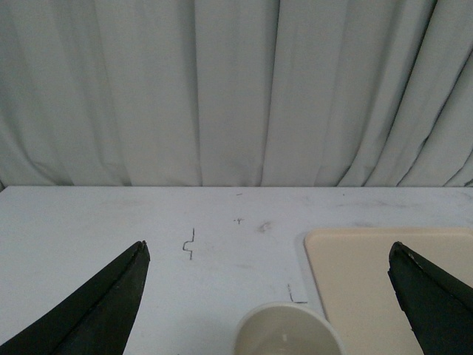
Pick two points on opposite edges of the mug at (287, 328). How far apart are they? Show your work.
Physical size ≈ 8.6 cm
Opposite edges: (238, 328), (332, 328)
Size in pixels = 332 - 238 = 94 px
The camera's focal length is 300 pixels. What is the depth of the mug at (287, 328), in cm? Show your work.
Distance = focal length × physical size / size in pixels = 300 × 8.6 / 94 = 27.4 cm
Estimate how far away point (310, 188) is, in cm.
62.2
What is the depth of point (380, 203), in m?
0.581
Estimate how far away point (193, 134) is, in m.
0.530
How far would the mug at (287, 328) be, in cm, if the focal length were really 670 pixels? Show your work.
Distance = focal length × physical size / size in pixels = 670 × 8.6 / 94 = 61.3 cm
